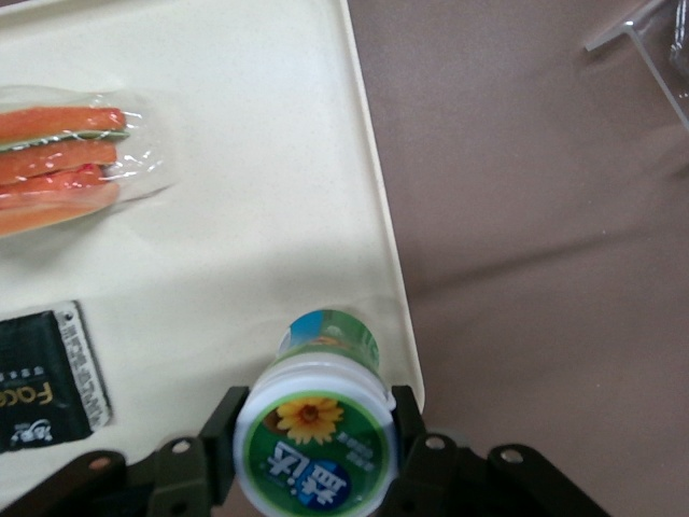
Q1. Report the point-to-point distance between the spot at pixel (417, 271) and the spot at pixel (647, 75). (in millimeters)
A1. Looks like 154 mm.

Q2. Report the point-to-point distance between the cream tray at (258, 215) and the green gum at (317, 435). (in millimeters)
A2. Looks like 130 mm.

Q3. Report the point-to-point distance between the spot at pixel (126, 472) and the spot at pixel (397, 224). (in millimeters)
A3. Looks like 165 mm.

Q4. Report the point-to-point distance between the spot at pixel (617, 109) and the spot at pixel (51, 285). (in millimeters)
A4. Looks like 322 mm.

Q5. Depth to the green gum at (317, 435), please. (in millimeters)
A5. Roughly 128 mm.

Q6. depth from camera for the cream tray at (258, 215)
(in millimeters)
A6. The cream tray at (258, 215) sits about 225 mm away.

Q7. Can you tell me whether the spot at pixel (647, 75) or the spot at pixel (628, 445) is closer to the camera?
A7. I'd say the spot at pixel (647, 75).

Q8. Which one is more distant from the lens: the spot at pixel (126, 472) or the spot at pixel (417, 271)?
A8. The spot at pixel (417, 271), it's more distant.

